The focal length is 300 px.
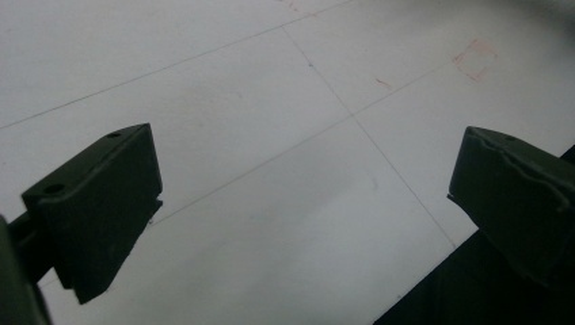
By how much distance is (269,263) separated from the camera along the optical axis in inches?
6.33

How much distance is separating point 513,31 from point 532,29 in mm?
24

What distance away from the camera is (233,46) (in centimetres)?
21.4

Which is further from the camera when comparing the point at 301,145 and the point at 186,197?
the point at 301,145

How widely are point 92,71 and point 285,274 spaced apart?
0.574ft

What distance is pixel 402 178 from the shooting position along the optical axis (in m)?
0.20

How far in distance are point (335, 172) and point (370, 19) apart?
0.15 metres

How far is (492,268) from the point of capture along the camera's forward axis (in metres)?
0.17

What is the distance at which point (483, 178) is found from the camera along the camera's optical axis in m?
0.08

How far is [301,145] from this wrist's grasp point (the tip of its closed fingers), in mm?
85

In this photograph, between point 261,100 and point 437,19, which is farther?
point 437,19

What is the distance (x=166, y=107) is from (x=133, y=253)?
0.09 m

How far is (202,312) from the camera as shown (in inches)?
5.77

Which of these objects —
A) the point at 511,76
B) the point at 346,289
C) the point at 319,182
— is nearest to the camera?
the point at 346,289

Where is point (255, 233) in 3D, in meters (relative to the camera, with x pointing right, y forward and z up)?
(-0.018, 0.166, -0.040)

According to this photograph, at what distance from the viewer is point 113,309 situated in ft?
0.46

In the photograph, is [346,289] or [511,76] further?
[511,76]

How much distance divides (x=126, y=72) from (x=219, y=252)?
0.433ft

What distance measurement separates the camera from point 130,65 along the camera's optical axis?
0.637 ft

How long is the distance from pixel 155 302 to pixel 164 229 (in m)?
0.04

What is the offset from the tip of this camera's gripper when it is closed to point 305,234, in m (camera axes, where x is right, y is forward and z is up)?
(0.006, 0.063, -0.046)

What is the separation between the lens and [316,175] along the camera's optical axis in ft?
0.61

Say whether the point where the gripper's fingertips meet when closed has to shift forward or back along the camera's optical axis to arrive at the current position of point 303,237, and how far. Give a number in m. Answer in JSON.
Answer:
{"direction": "forward", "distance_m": 0.062}

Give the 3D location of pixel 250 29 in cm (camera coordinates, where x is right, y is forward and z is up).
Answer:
(-2.9, 22.4, 10.2)

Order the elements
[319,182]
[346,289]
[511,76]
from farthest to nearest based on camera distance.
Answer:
[511,76] → [319,182] → [346,289]

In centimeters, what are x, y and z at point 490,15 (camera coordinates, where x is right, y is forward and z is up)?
(19.3, 27.9, 14.1)

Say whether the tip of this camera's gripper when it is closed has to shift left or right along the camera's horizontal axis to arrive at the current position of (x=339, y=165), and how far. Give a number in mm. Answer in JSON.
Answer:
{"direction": "right", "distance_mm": 29}
